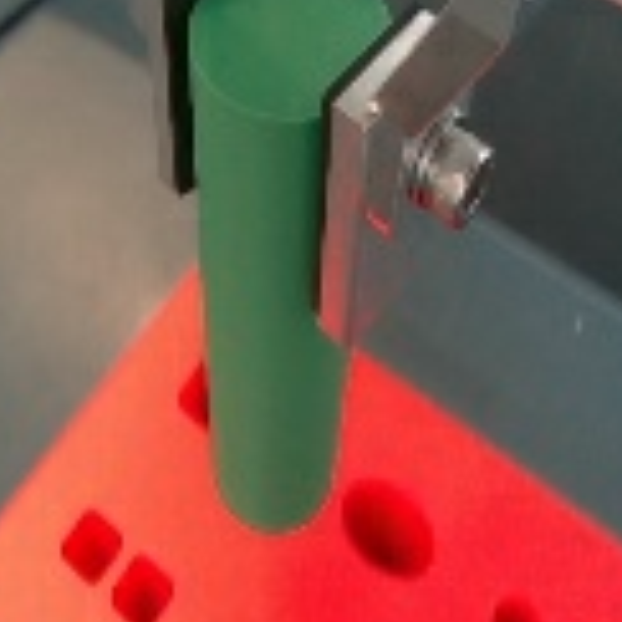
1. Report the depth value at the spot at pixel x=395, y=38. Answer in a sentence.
The spot at pixel x=395, y=38 sits 0.120 metres from the camera.
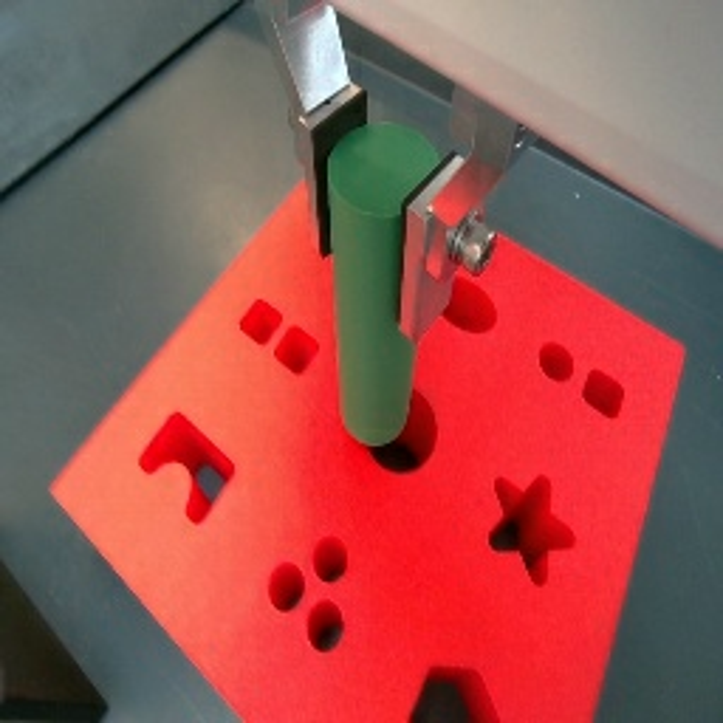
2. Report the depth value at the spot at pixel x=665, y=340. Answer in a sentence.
The spot at pixel x=665, y=340 sits 0.231 metres from the camera.
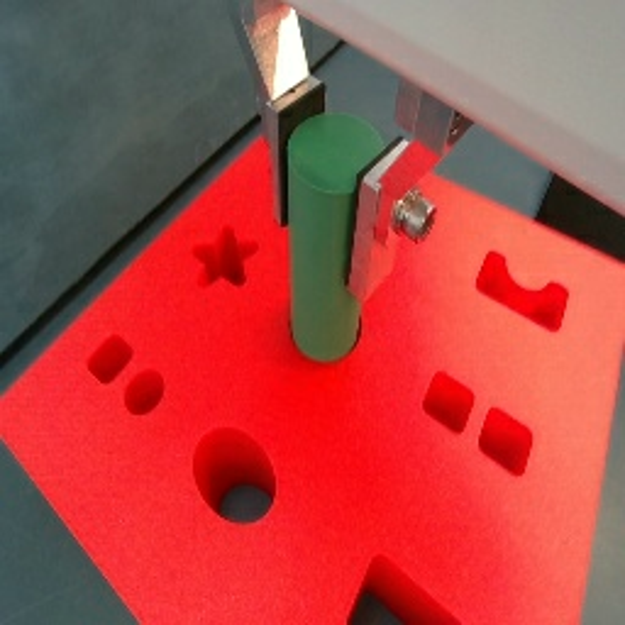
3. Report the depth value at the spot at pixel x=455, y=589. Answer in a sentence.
The spot at pixel x=455, y=589 sits 0.130 metres from the camera.
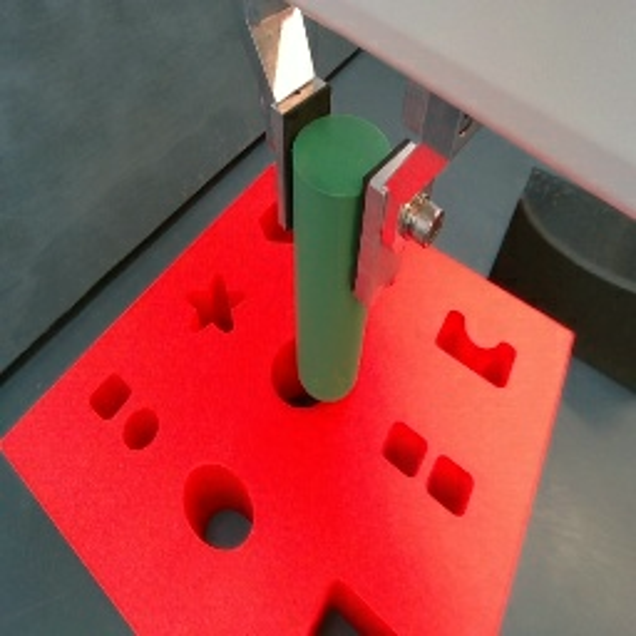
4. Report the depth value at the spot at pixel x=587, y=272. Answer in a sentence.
The spot at pixel x=587, y=272 sits 0.248 metres from the camera.
